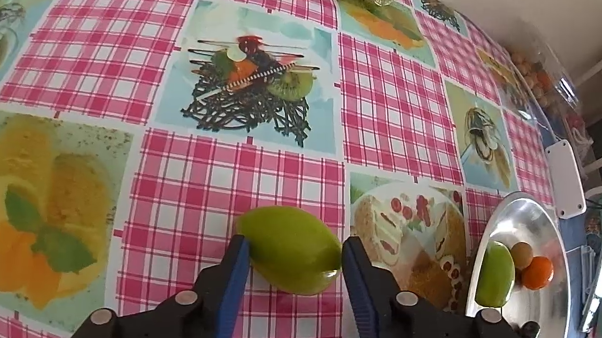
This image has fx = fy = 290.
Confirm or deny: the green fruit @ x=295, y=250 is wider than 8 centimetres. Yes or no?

No

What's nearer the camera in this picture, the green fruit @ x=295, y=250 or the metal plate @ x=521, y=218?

The green fruit

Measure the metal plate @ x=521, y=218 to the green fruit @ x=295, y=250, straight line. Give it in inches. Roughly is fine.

Around 10 inches

